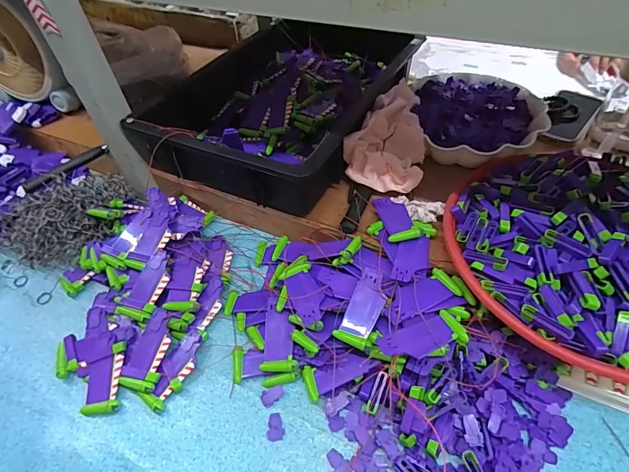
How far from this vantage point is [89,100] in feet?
1.628

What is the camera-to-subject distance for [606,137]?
532 mm

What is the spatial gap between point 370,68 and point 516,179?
0.343 meters

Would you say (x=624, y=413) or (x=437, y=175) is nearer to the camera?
(x=624, y=413)

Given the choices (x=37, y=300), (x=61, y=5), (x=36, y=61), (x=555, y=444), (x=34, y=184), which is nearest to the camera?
(x=555, y=444)

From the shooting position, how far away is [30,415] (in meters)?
0.419

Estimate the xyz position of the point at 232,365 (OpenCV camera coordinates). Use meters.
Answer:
(-0.096, 0.152, 0.434)

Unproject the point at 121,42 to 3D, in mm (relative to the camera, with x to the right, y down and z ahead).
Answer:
(-356, -358, 681)

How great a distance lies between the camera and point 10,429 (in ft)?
1.355

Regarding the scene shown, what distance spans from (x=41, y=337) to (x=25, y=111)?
1.580 ft

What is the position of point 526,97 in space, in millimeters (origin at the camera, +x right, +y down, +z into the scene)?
(331, -217, 577)

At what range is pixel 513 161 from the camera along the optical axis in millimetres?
492

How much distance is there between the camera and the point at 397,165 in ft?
1.617

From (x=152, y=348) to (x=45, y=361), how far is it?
0.472 feet

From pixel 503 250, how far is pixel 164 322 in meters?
0.408

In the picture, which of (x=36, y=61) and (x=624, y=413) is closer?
(x=624, y=413)

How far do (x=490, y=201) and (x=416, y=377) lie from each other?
231 millimetres

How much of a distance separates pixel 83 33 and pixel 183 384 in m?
0.433

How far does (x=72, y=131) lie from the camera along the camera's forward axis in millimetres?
719

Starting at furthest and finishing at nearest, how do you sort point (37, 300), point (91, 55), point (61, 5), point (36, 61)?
point (36, 61) > point (37, 300) > point (91, 55) > point (61, 5)

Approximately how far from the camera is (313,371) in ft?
1.370

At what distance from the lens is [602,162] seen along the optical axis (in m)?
0.486

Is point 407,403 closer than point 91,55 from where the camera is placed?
Yes
